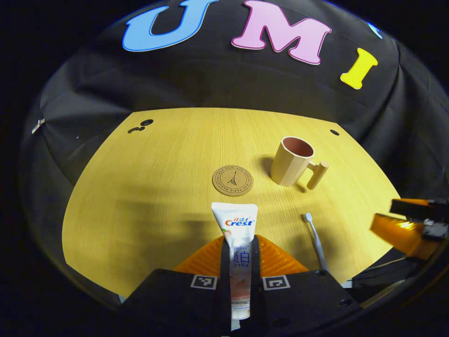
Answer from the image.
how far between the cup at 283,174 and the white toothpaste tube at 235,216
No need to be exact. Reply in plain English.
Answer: Looks like 23cm.
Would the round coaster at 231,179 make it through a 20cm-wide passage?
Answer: yep
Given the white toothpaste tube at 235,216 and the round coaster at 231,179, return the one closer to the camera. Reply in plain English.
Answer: the white toothpaste tube
